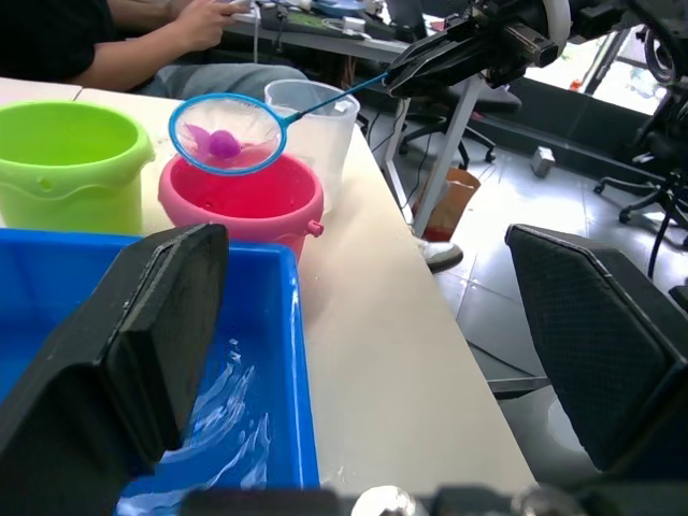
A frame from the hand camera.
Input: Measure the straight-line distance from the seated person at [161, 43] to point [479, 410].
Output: Approx. 915mm.
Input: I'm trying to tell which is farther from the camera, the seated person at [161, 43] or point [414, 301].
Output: The seated person at [161, 43].
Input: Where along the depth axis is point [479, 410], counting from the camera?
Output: Approx. 297mm.
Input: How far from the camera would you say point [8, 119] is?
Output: Approx. 298mm.
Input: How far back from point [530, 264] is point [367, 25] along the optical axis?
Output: Approx. 967mm.
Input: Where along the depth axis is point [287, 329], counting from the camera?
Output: Approx. 214mm.
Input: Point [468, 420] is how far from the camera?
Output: Approx. 289mm.
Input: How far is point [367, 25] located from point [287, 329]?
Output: Approx. 1055mm.
